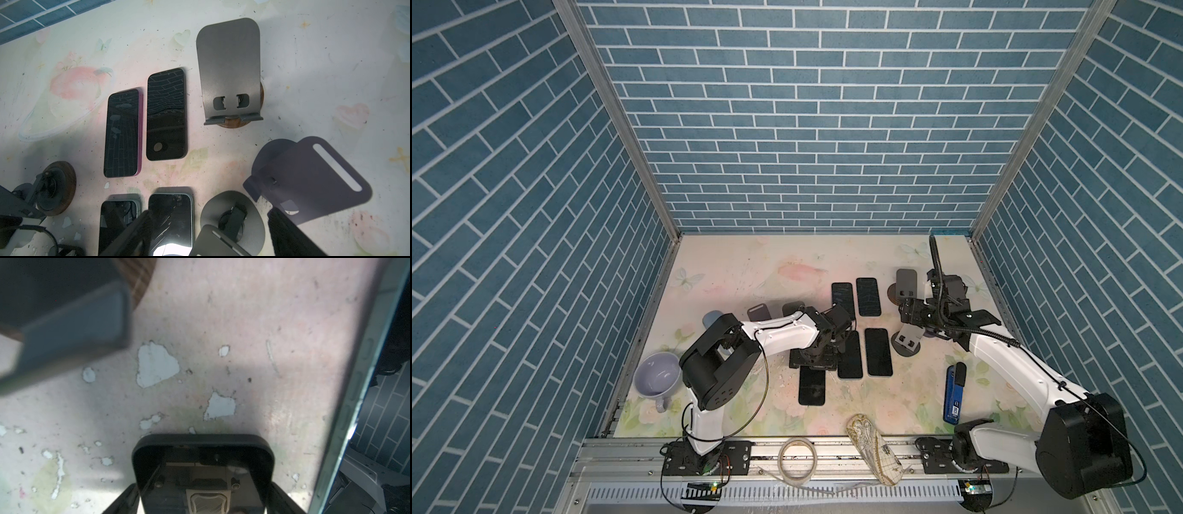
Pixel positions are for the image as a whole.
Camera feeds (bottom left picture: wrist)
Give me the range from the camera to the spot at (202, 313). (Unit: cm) approx. 6.5 cm
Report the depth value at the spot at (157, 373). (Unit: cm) approx. 7.1 cm
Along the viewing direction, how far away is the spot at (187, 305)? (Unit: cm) approx. 6.4 cm
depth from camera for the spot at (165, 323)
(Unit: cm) approx. 6.6 cm
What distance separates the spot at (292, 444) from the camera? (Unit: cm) approx. 8.2 cm
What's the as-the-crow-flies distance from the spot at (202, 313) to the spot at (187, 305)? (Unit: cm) approx. 0.6 cm
